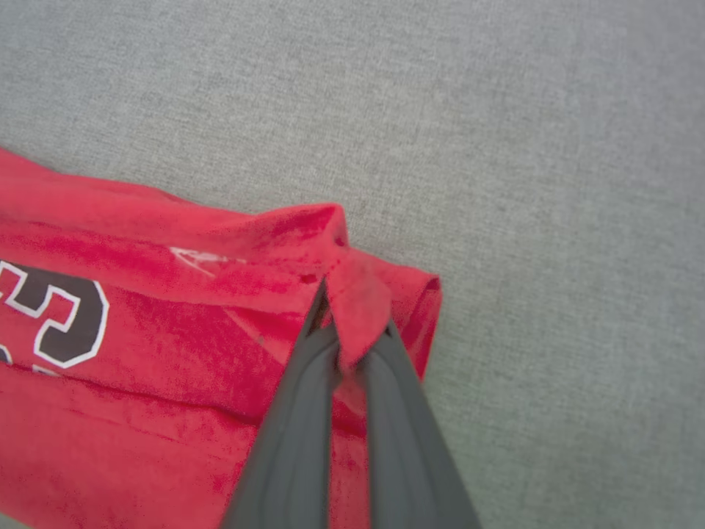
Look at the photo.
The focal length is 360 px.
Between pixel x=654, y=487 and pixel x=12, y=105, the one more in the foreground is pixel x=654, y=487.
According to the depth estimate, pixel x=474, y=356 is 148 millimetres from the camera.
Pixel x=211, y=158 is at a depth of 170 millimetres.
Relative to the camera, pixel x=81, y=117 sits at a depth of 179 millimetres.
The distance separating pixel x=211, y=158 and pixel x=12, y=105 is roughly 124 millimetres.
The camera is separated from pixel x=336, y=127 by 173 millimetres.
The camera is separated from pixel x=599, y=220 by 159 millimetres.
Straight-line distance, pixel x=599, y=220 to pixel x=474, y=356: 84 millimetres.
